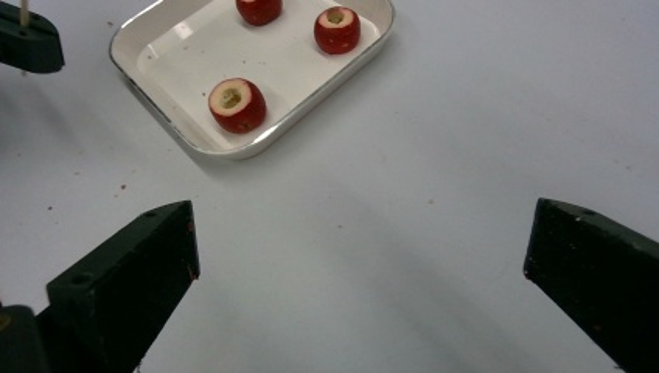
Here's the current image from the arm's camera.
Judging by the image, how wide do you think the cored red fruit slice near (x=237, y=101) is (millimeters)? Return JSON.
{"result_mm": 28}
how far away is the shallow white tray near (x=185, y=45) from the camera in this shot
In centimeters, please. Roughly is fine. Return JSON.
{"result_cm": 24}
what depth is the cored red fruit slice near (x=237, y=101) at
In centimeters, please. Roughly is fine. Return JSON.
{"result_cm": 19}
